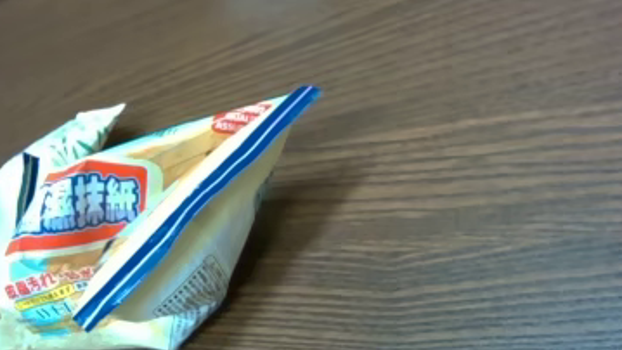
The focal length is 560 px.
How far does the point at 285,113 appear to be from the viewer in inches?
9.67

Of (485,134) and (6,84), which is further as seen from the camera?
(6,84)

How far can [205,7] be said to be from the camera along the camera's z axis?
1.580 feet

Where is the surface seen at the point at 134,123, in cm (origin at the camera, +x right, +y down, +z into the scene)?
(-13.1, -3.7, 41.2)

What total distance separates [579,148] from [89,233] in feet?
0.730

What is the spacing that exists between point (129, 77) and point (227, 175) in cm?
27.3

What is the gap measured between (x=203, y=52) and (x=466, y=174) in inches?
9.85

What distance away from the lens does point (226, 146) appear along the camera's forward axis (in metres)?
0.241

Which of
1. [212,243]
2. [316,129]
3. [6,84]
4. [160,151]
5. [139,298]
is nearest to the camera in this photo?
[139,298]

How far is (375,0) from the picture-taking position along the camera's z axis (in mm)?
382

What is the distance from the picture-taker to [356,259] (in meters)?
0.256

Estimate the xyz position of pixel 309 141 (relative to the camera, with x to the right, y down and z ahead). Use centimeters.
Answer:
(-0.1, -1.9, 32.0)

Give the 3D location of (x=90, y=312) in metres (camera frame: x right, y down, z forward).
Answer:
(-0.083, 0.052, 0.205)

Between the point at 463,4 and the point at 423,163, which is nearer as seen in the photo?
the point at 423,163

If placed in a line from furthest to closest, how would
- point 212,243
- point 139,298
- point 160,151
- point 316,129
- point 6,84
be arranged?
1. point 6,84
2. point 316,129
3. point 160,151
4. point 212,243
5. point 139,298

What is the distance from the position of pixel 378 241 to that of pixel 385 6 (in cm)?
18.0

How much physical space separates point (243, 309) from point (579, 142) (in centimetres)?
16.7

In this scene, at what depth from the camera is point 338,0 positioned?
401mm

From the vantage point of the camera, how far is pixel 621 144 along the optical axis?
0.239 metres

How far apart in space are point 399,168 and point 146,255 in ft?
0.430

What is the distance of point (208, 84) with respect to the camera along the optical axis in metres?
0.403

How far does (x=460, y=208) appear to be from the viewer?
0.251 m

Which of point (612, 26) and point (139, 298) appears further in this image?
point (612, 26)
